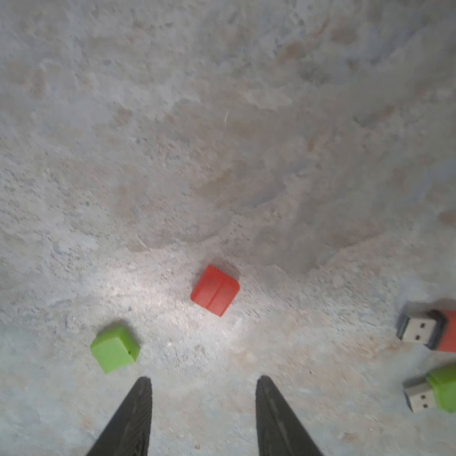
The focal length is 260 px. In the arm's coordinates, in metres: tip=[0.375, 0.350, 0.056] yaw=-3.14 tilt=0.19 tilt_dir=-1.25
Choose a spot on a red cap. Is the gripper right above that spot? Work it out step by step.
Red cap: at (214, 289)
Where the gripper would land: (209, 327)
Error right in the image ≈ 0.002 m
Error up in the image ≈ 0.024 m
Image right, in the arm's axes = (cos(yaw), sin(yaw)) = (cos(-3.14), sin(-3.14)) = (-1.000, -0.002)
Image up, in the arm's axes = (-sin(yaw), cos(yaw)) = (0.002, -1.000)
Move = error right · image right + error up · image up = 0.002 · (-1.000, -0.002) + 0.024 · (0.002, -1.000) = (-0.002, -0.024) m
Goal = tip + move = (0.375, 0.350) + (-0.002, -0.024) = (0.373, 0.326) m
Length of the move = √((-0.002)² + (-0.024)²) = 0.024 m
Lined up (within 0.02 m)? 0.024 ≥ 0.02, so no
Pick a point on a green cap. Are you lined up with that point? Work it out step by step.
Green cap: at (114, 350)
Where the gripper would land: (209, 327)
Error right in the image ≈ -0.047 m
Error up in the image ≈ -0.009 m
Image right, in the arm's axes = (cos(yaw), sin(yaw)) = (cos(-3.14), sin(-3.14)) = (-1.000, -0.002)
Image up, in the arm's axes = (-sin(yaw), cos(yaw)) = (0.002, -1.000)
Move = error right · image right + error up · image up = -0.047 · (-1.000, -0.002) + (-0.009) · (0.002, -1.000) = (0.047, 0.009) m
Goal = tip + move = (0.375, 0.350) + (0.047, 0.009) = (0.422, 0.359) m
Length of the move = √(0.047² + 0.009²) = 0.048 m
Lined up (within 0.02 m)? 0.048 ≥ 0.02, so no
